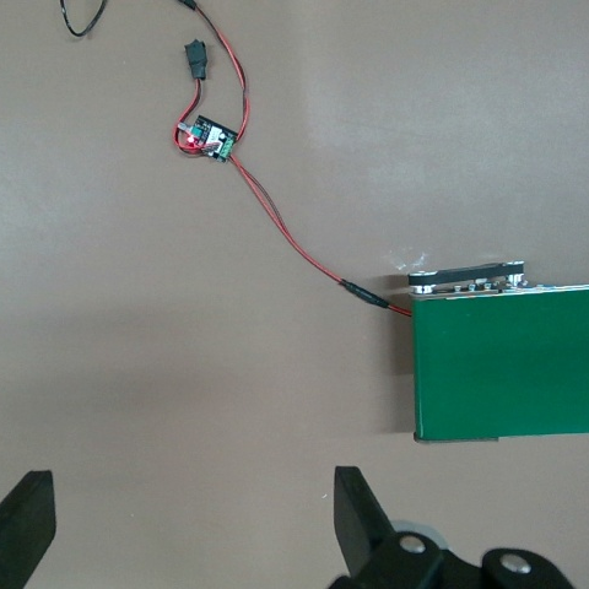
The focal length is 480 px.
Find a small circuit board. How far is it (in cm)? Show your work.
Position in the image: (216, 140)
Endpoints: (191, 127), (231, 149)
Apparent size = sqrt((231 - 191)^2 + (149 - 127)^2) = 46 px
True size: about 5.0 cm
Depth = focal length * true size / apparent size = 480 * 5.0 / 46 = 52.2 cm
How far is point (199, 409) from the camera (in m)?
0.586
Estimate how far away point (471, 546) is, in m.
0.580
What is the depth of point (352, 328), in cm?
55.1
